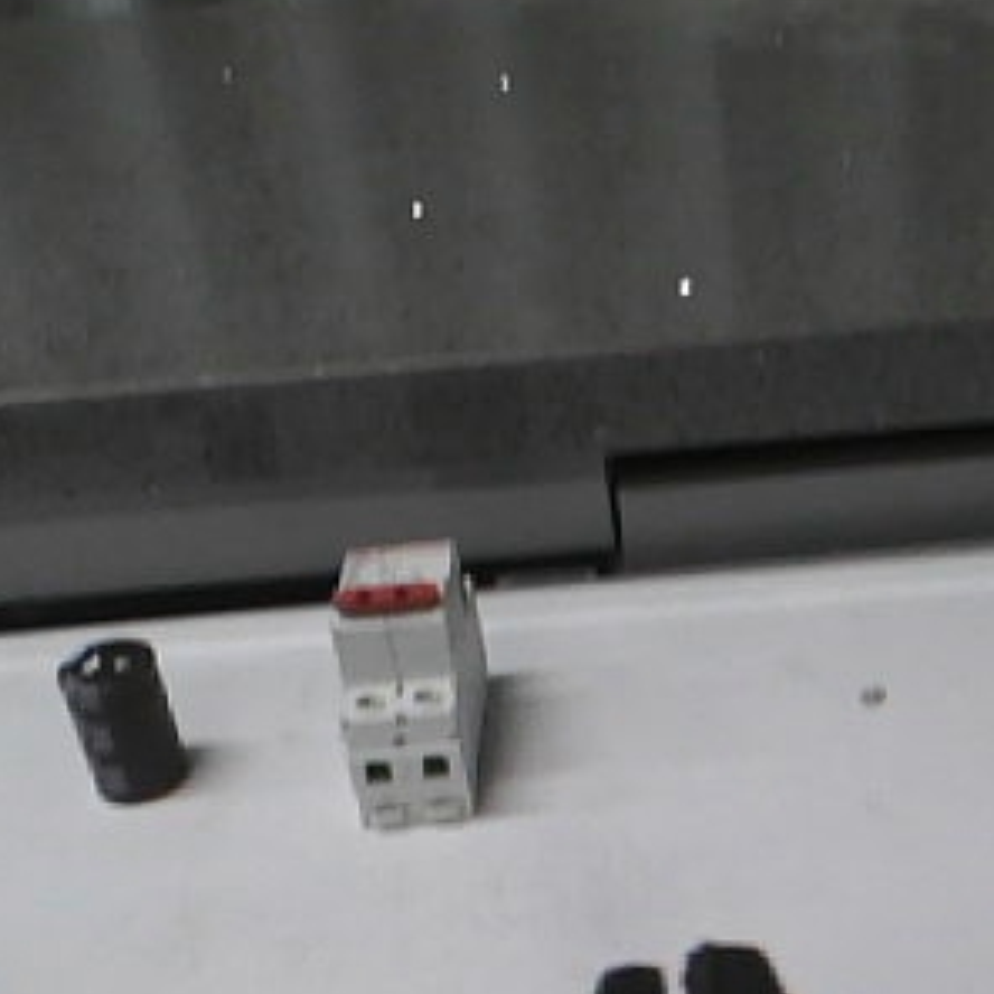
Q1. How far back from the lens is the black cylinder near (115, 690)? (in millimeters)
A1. Approximately 516 millimeters.

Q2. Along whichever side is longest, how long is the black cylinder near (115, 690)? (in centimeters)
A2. I'd guess 5.2 centimeters.

